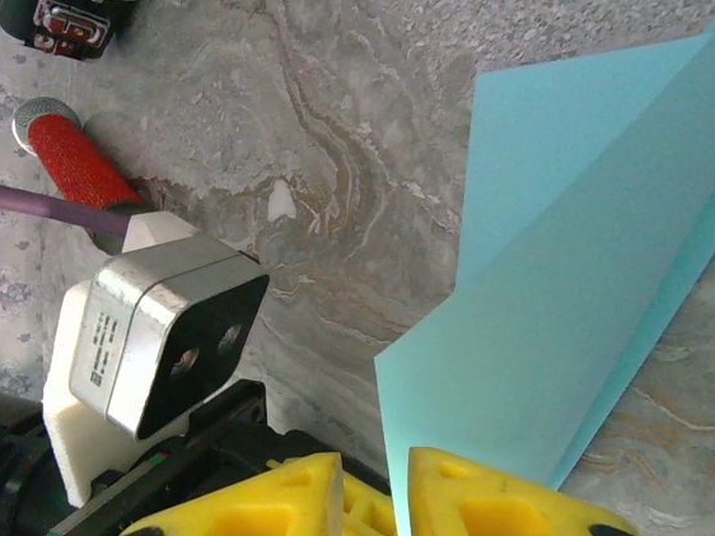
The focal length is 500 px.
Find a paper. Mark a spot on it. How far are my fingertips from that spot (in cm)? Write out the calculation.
Where the fingertips would meet: pixel (376, 474), depth ≈ 9.3 cm
Paper: pixel (616, 164), depth ≈ 11.3 cm
Forward = object depth - fingertip depth = 11.3 - 9.3 = 2.0 cm
Right of the fingertips ≈ 5.5 cm
Down from the fingertips ≈ -6.3 cm
Distance = √(forward² + right² + down²) = √(2.0² + 5.5² + (-6.3)²) = 8.6 cm
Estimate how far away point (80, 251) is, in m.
0.463
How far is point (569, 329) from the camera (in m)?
0.122
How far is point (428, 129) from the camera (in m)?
0.154
